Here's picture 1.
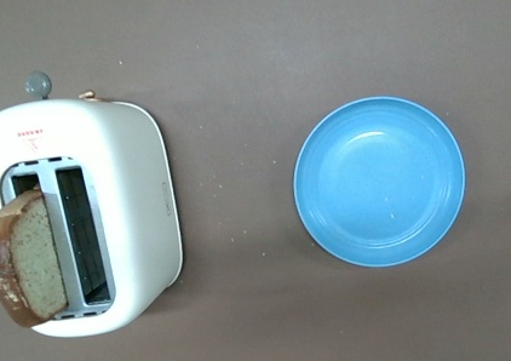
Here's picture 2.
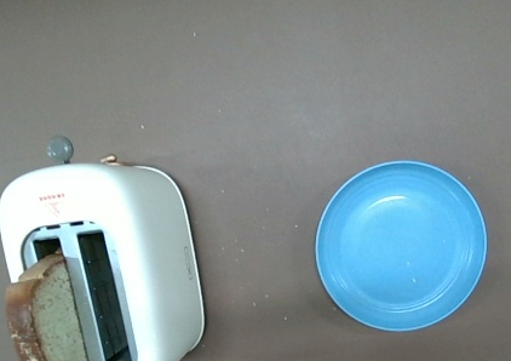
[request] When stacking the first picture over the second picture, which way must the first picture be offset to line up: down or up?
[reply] Down
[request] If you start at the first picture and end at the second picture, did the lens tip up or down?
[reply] Up
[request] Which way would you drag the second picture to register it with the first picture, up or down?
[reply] Up
